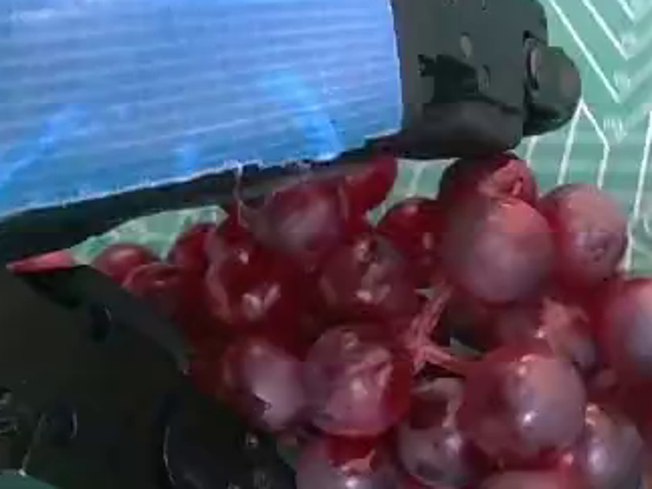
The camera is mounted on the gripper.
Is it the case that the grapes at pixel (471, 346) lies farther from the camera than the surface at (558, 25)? no
